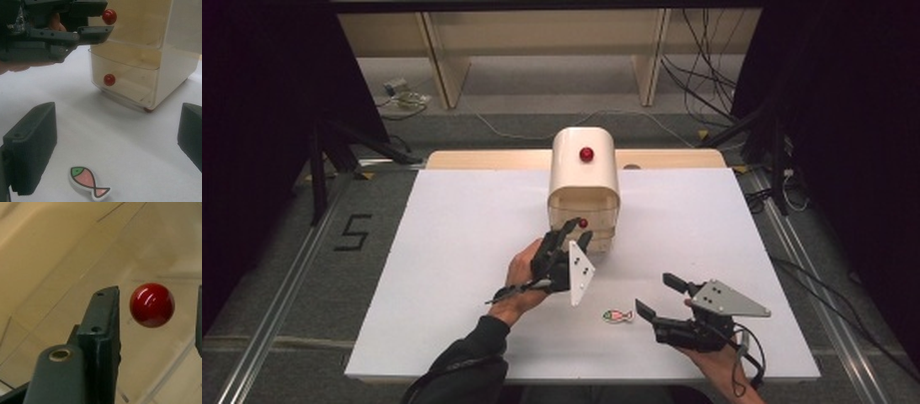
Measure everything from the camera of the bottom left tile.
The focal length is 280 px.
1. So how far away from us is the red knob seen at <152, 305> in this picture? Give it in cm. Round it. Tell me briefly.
It's about 9 cm away.
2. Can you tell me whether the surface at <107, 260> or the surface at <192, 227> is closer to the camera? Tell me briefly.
The surface at <192, 227> is closest.
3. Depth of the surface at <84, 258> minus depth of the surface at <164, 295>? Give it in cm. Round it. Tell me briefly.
It's 16 cm deeper.
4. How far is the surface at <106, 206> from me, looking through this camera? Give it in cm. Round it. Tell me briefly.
That's 21 cm.
